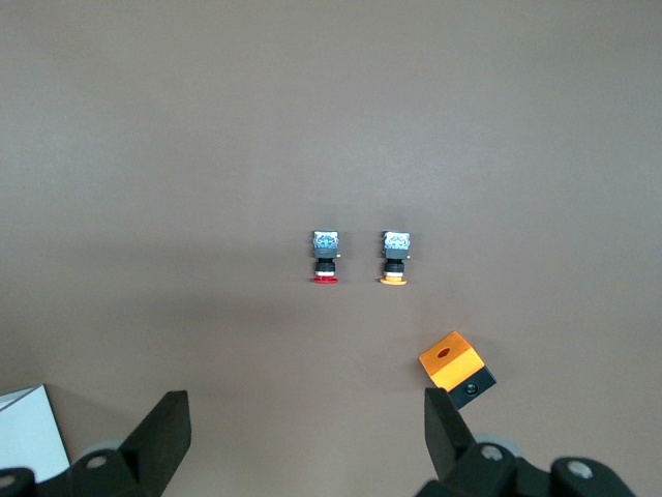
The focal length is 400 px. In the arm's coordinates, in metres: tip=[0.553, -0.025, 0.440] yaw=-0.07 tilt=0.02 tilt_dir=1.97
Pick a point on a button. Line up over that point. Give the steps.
Button: pixel (327, 259)
Spot straight below the gripper: (325, 262)
Gap right in the image ~ 0.003 m
Gap up in the image ~ 0.004 m
Image right, in the arm's axes = (cos(yaw), sin(yaw)) = (cos(-0.07), sin(-0.07)) = (0.998, -0.070)
Image up, in the arm's axes = (-sin(yaw), cos(yaw)) = (0.070, 0.998)
Move = gap right * image right + gap up * image up = 0.003 * (0.998, -0.070) + 0.004 * (0.070, 0.998) = (0.003, 0.004) m
Target = tip + move = (0.553, -0.025) + (0.003, 0.004) = (0.556, -0.021) m
Distance to move = sqrt(0.003**2 + 0.004**2) = 0.005 m
Lined up already (within 0.02 m)? 0.005 < 0.02, so yes
